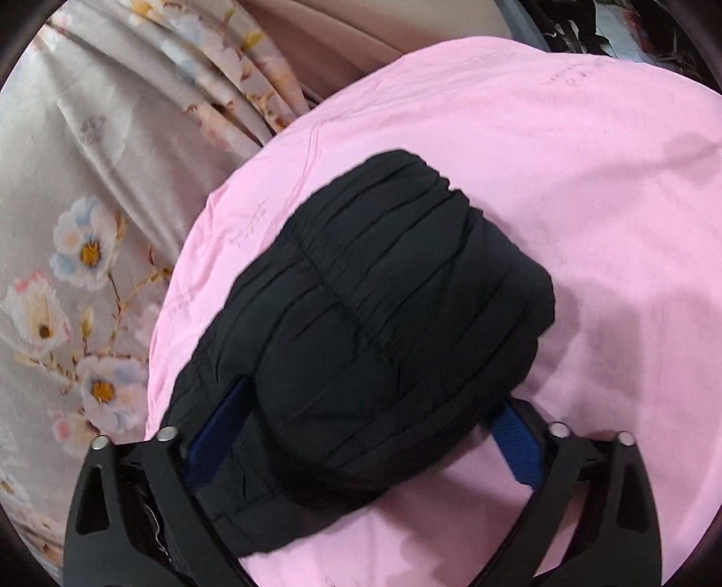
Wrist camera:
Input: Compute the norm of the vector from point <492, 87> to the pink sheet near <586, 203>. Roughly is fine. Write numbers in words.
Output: sixteen centimetres
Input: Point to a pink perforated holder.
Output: no pink perforated holder in this image
